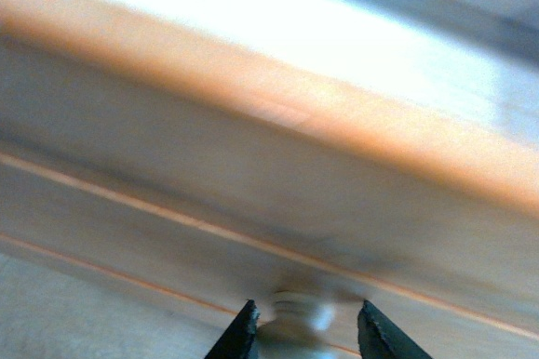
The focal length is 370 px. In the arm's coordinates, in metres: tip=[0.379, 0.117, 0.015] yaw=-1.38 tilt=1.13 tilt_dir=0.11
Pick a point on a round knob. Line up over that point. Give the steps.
Round knob: at (298, 332)
Where the gripper would land: (301, 309)
Offset right in the image ≈ -0.003 m
Offset up in the image ≈ -0.011 m
Image right, in the arm's axes = (cos(yaw), sin(yaw)) = (cos(-1.38), sin(-1.38)) = (0.190, -0.982)
Image up, in the arm's axes = (-sin(yaw), cos(yaw)) = (0.982, 0.190)
Move = offset right · image right + offset up · image up = -0.003 · (0.190, -0.982) + (-0.011) · (0.982, 0.190) = (-0.011, 0.001) m
New position = tip + move = (0.379, 0.117) + (-0.011, 0.001) = (0.368, 0.118) m
Length of the move = √((-0.011)² + 0.001²) = 0.011 m
Already lined up (within 0.02 m)? 0.011 < 0.02, so yes
